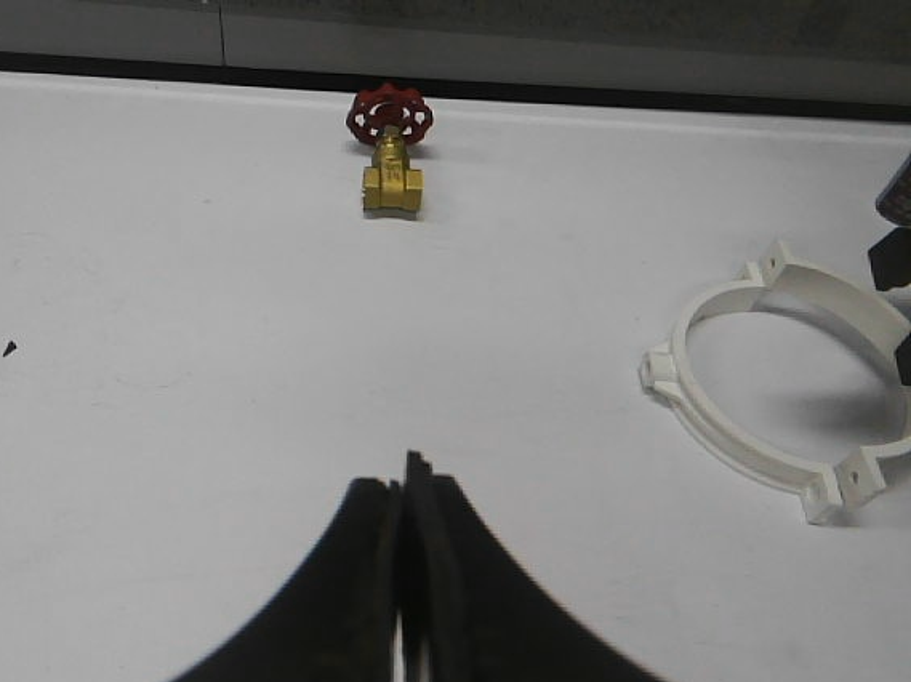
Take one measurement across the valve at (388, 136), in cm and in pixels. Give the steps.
Physical size ≈ 7.5 cm
Edge pixels: (386, 206), (391, 83)
Size in pixels = sqrt((391 - 386)^2 + (206 - 83)^2) = 123 px
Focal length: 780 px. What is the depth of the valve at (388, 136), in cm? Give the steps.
Depth = focal length * physical size / size in pixels = 780 * 7.5 / 123 = 47.6 cm
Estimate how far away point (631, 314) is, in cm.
43.4
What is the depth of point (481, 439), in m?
0.37
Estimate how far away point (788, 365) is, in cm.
42.1
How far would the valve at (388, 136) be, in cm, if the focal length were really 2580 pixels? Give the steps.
Depth = focal length * physical size / size in pixels = 2580 * 7.5 / 123 = 157.3 cm
